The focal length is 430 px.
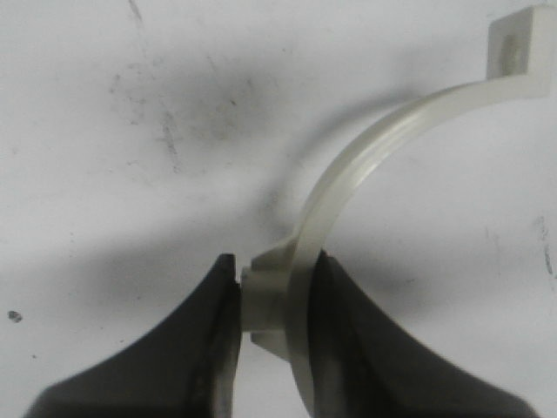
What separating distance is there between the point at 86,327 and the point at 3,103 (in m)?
0.085

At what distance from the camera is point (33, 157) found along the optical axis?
150 millimetres

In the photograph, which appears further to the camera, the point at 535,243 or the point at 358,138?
the point at 535,243

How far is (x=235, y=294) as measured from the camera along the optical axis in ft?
0.365

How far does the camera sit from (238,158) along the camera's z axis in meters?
0.158

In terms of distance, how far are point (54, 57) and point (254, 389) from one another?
0.143m

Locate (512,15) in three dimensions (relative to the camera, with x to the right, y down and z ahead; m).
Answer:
(0.066, -0.050, 0.123)

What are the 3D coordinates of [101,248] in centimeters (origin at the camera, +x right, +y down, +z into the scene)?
(-6.5, 2.1, 15.6)

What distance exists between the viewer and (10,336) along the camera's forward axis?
0.157 m

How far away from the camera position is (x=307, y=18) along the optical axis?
0.155 m

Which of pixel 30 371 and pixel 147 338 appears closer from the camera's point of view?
pixel 147 338

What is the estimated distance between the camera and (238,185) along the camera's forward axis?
0.522 ft

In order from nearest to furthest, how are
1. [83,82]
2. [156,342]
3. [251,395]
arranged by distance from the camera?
[156,342], [83,82], [251,395]

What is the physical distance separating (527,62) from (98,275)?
15.4 centimetres

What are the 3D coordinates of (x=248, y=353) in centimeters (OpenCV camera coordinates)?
(-1.2, 6.4, 16.8)

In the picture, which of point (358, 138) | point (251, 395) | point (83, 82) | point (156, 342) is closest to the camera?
point (156, 342)

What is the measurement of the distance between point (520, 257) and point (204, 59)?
0.482 feet

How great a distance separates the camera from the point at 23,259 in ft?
0.504

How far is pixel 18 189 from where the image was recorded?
15.1 centimetres

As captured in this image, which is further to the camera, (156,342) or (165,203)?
(165,203)

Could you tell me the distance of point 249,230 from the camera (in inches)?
6.36

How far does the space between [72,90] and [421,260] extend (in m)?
0.144

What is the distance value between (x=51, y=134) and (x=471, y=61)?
155 mm
